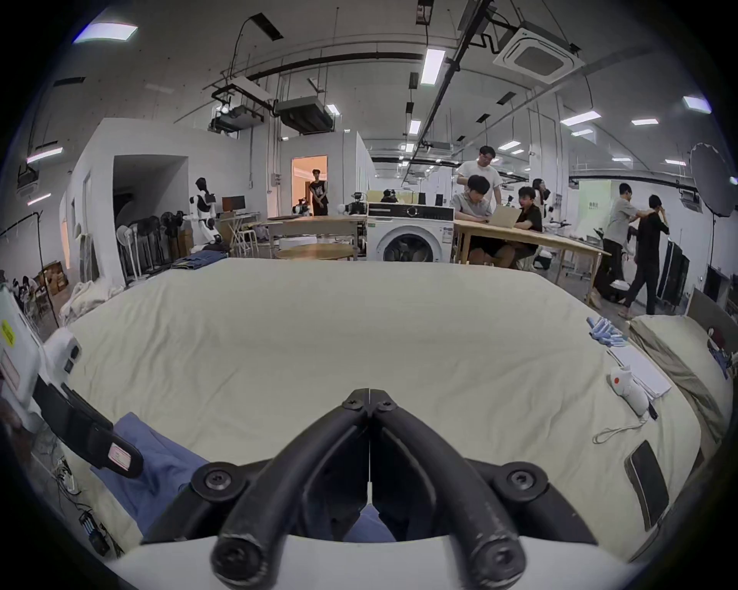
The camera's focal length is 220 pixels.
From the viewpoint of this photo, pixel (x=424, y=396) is 28.2 cm away.
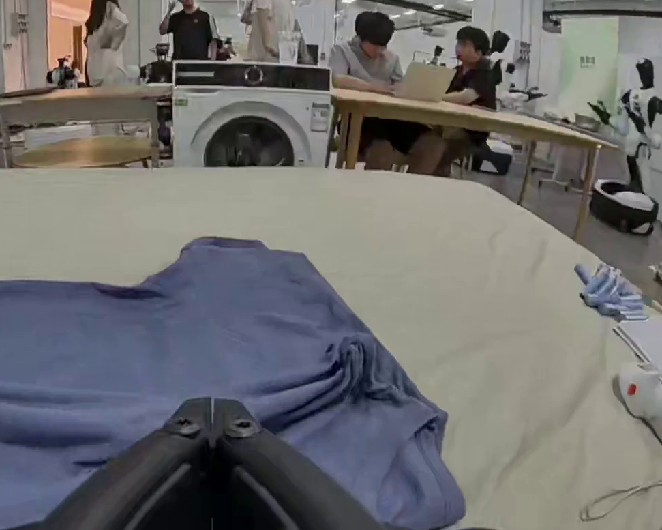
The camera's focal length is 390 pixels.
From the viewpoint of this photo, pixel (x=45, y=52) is 433.5 cm away.
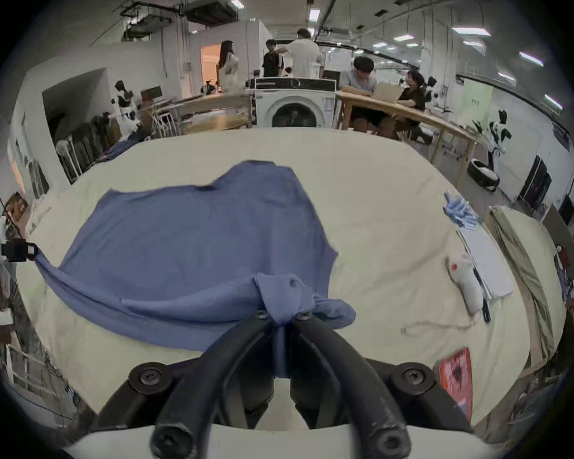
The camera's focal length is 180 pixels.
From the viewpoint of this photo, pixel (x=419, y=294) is 23.1 cm away.
